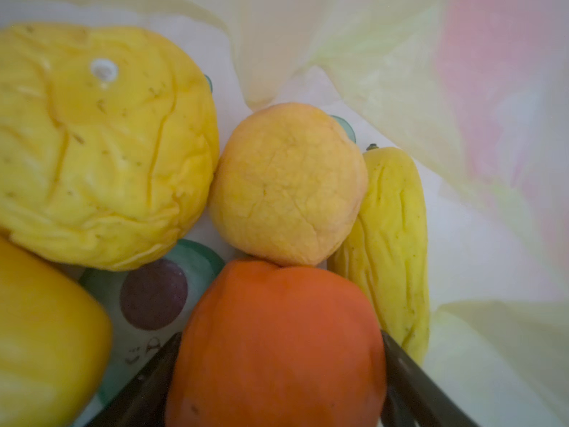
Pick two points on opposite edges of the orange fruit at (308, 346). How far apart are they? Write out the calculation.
Physical size ≈ 6.4 cm
Endpoints: (180, 346), (383, 346)
Size in pixels = 383 − 180 = 203 px
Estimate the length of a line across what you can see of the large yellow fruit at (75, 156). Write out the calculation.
Physical size ≈ 5.7 cm
Endpoints: (64, 262), (89, 28)
Size in pixels = √((89 − 64)² + (262 − 28)²) = 235 px
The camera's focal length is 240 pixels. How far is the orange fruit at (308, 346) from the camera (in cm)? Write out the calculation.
Distance = focal length × physical size ÷ size in pixels = 240 × 6.4 ÷ 203 = 7.6 cm
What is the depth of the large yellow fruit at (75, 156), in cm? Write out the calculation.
Distance = focal length × physical size ÷ size in pixels = 240 × 5.7 ÷ 235 = 5.8 cm
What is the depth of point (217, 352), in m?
0.066
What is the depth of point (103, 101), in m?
0.060
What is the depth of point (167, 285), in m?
0.107
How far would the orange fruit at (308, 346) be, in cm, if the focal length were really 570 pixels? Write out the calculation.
Distance = focal length × physical size ÷ size in pixels = 570 × 6.4 ÷ 203 = 18.0 cm
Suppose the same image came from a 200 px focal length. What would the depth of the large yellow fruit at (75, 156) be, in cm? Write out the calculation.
Distance = focal length × physical size ÷ size in pixels = 200 × 5.7 ÷ 235 = 4.9 cm
